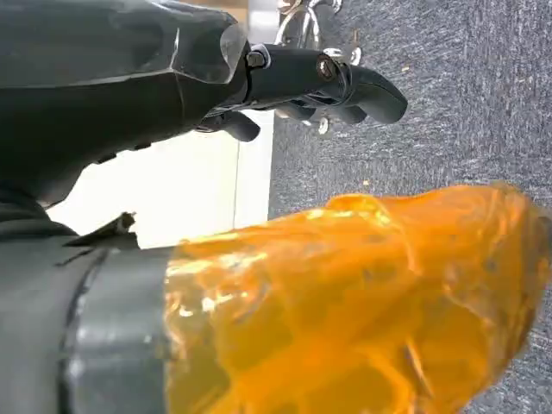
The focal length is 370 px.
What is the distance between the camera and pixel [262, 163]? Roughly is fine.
Along the camera's viewing axis, pixel [262, 163] is 107 centimetres out.
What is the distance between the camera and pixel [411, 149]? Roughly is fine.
Along the camera's viewing axis, pixel [411, 149] is 58 centimetres out.
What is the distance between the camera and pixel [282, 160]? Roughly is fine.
Along the camera's viewing axis, pixel [282, 160] is 98 centimetres out.
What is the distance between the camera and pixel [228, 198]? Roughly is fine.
Along the camera's viewing axis, pixel [228, 198] is 104 centimetres out.
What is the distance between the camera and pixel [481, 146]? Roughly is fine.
Along the camera's viewing axis, pixel [481, 146] is 47 centimetres out.
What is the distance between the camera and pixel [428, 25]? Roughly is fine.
Along the camera's viewing axis, pixel [428, 25] is 54 centimetres out.
